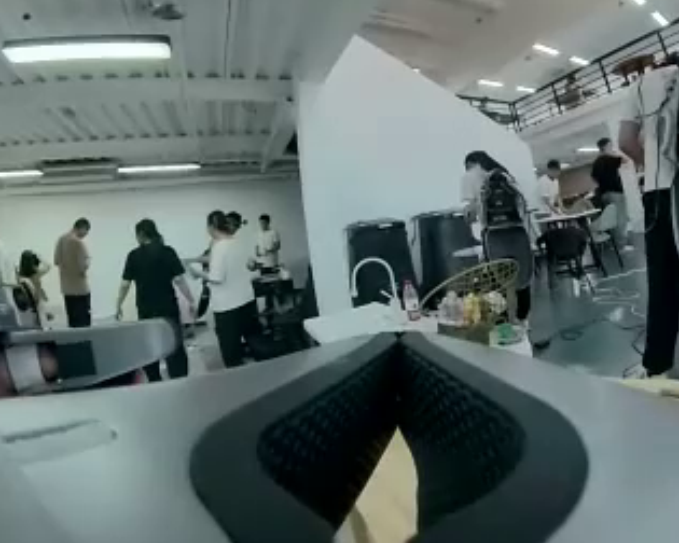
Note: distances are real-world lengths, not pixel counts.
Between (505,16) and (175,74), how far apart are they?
277.87 inches

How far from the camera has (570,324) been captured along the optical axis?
2118 mm

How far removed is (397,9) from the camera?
5.583 metres

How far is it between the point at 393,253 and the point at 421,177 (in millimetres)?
1116

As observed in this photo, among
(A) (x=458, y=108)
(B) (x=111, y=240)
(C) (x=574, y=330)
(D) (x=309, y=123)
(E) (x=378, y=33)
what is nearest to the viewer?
(C) (x=574, y=330)

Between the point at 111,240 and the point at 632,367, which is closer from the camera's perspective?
the point at 632,367

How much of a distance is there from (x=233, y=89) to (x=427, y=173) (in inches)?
90.64

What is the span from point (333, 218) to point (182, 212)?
315.2cm

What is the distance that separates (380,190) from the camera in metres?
3.254

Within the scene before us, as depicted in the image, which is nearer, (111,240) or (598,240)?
(598,240)

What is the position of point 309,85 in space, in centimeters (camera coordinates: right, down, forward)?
(-33.4, -166.5, 266.6)

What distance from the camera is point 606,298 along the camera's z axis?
2293 millimetres

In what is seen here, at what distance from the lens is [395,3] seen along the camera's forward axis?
539.7cm

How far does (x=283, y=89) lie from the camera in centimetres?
292.0

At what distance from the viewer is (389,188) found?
3.316 metres

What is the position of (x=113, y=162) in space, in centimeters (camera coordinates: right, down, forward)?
(-346.3, -140.1, 439.9)

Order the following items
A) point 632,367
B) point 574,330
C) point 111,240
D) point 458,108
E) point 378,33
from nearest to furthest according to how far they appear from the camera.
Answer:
point 632,367, point 574,330, point 458,108, point 111,240, point 378,33

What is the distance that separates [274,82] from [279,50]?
0.547 m

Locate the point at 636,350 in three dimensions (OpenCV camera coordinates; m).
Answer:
(1.615, 0.566, 1.425)

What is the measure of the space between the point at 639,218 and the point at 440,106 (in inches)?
161.86

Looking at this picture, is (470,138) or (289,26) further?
(470,138)

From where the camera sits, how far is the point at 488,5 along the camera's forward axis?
5.231 meters

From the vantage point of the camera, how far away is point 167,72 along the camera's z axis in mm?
2498
